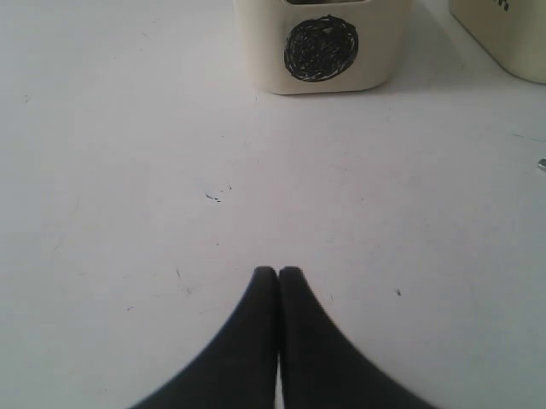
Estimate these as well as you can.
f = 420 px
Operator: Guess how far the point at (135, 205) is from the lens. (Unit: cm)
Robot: roughly 32.1 cm
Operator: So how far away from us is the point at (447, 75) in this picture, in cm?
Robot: roughly 44.5 cm
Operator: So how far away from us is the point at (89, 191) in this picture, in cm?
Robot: roughly 33.5 cm
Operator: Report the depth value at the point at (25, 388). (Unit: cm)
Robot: roughly 22.3 cm
